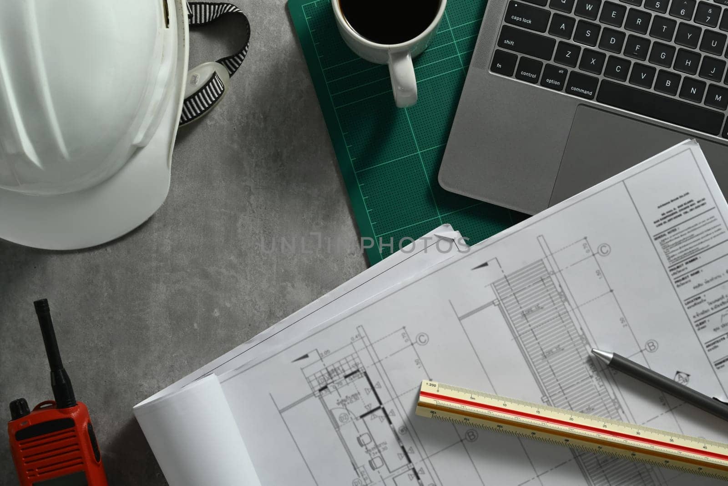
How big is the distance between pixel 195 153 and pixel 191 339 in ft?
0.73

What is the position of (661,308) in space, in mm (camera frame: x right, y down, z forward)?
(319, 70, 555)

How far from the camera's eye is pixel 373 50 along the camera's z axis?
521 millimetres

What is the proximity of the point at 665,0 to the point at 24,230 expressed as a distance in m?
0.74

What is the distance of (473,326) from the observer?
56 cm

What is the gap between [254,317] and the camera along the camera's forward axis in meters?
0.62

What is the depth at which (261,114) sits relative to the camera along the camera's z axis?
0.63 metres

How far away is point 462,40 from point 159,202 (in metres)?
0.40

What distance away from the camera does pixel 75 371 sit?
2.05 ft

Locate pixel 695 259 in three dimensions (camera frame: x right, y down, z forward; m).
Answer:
(0.36, 0.02, 0.56)

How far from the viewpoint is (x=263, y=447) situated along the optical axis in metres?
0.56

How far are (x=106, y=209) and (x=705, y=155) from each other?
0.66 m

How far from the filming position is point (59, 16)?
39 cm

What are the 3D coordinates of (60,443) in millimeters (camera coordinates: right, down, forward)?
(-320, 211, 546)

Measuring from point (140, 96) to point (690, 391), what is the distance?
0.61m

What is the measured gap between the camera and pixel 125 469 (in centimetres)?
62

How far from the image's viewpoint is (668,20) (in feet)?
1.86

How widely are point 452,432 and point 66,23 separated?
0.51 metres
